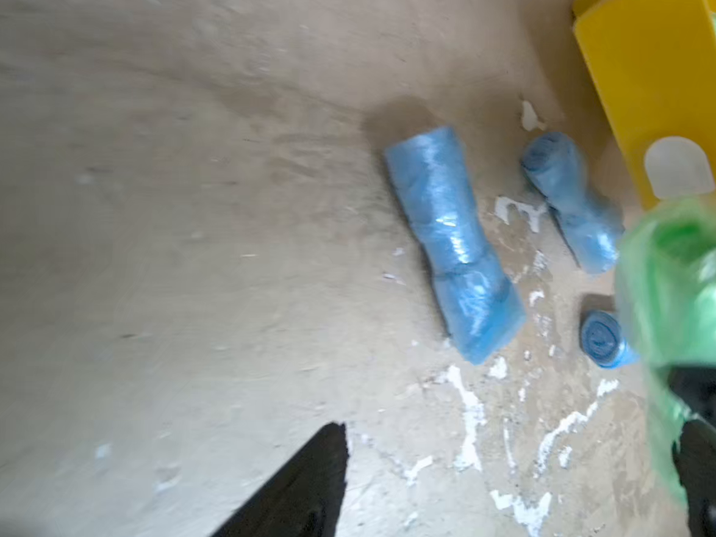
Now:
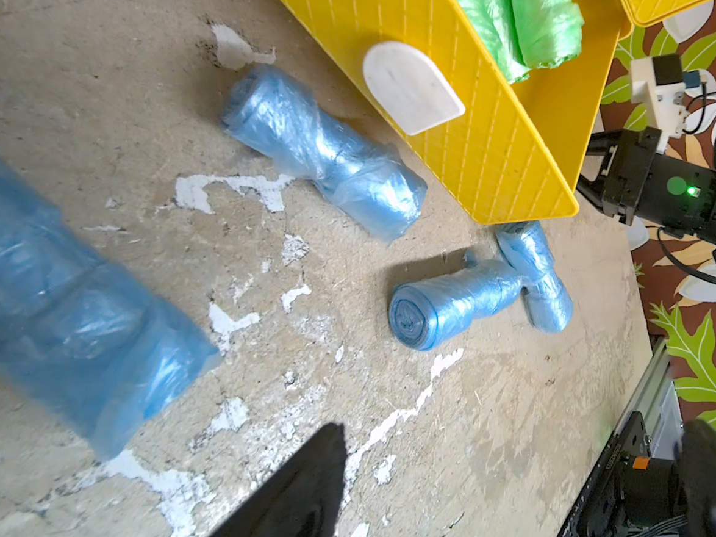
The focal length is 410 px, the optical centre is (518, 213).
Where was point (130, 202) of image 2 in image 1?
[478, 207]
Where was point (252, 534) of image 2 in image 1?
on the gripper
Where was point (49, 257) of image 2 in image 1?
[477, 231]
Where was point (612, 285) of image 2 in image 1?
out of view
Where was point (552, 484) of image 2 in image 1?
out of view
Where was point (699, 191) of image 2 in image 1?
out of view
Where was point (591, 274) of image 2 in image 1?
hidden
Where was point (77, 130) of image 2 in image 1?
[465, 157]
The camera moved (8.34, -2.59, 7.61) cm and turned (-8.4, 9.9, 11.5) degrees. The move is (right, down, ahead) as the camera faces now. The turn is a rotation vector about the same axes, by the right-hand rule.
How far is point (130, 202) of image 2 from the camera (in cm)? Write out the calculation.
Same point in image 1: (478, 207)
Lens distortion: small
Without the rotation = (478, 207) rotated by (8.4, -9.9, -11.5) degrees = (397, 161)
Parallax in x = 397 − 130 = 267 px
Pixels from centre = 397 − 518 = -121 px
Depth = (focal length × move right − pixels from centre × move ahead) / parallax = (410 × 8.34 − (-121) × 7.61) / 267 = (3419.4 − (-920.81)) / 267 = 4340.21 / 267 = 16.3 cm
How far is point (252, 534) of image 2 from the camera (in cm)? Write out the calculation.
Same point in image 1: it moves with the camera, so can't triangulate
Depth by eye ≈ 6.3 cm
